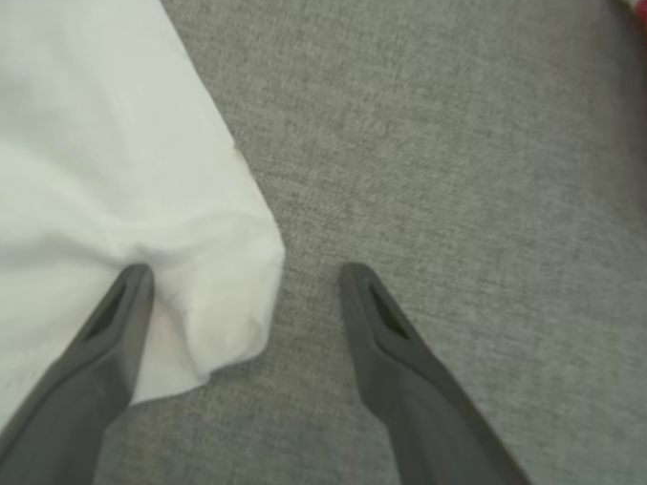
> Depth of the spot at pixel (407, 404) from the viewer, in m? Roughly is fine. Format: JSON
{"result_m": 0.08}
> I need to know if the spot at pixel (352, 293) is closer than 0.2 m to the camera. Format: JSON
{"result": true}
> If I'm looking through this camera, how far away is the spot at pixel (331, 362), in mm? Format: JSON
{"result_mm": 98}
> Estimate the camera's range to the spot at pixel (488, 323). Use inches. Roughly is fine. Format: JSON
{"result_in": 4}
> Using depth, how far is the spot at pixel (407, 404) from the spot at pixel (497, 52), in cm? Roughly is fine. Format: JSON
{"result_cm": 9}
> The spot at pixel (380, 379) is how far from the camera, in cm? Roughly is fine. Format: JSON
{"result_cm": 8}
